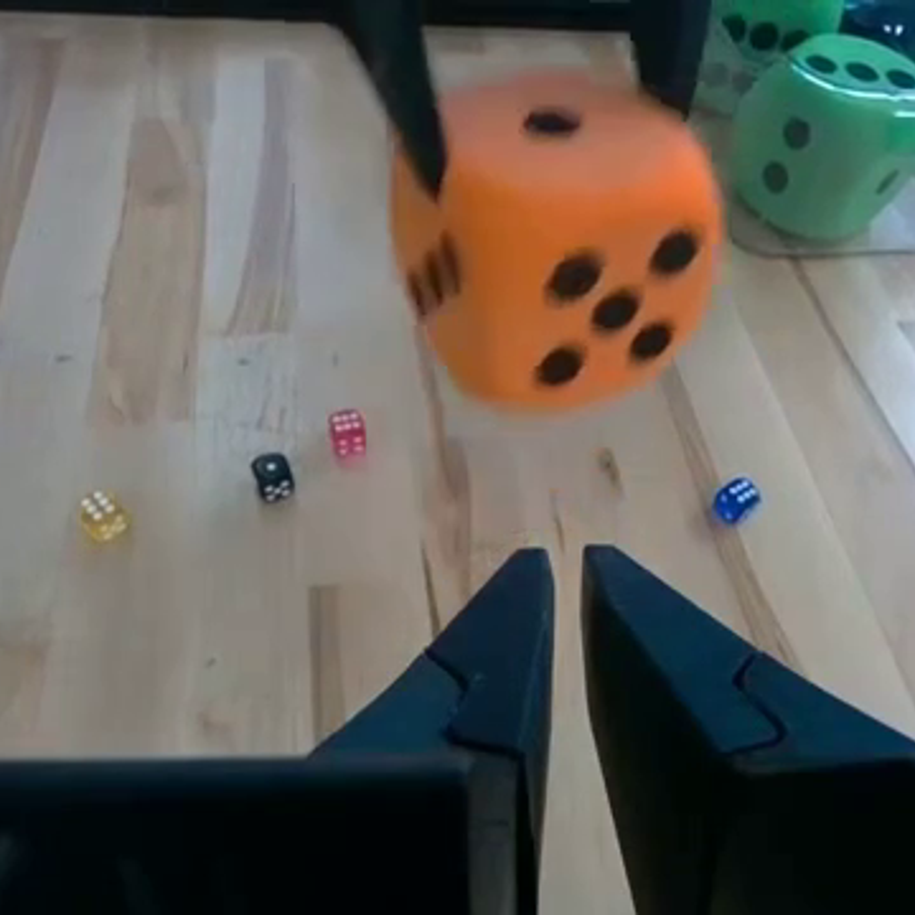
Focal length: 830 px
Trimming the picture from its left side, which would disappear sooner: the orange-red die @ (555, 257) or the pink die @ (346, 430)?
the pink die

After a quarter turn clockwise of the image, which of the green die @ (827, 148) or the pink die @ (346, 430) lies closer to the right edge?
the green die

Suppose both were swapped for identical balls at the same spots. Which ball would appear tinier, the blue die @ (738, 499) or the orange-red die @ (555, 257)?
the blue die

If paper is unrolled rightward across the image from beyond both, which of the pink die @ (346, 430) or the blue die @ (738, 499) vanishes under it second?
the blue die

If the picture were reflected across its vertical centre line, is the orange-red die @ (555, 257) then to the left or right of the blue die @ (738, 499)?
right

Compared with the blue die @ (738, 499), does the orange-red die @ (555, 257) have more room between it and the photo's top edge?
no

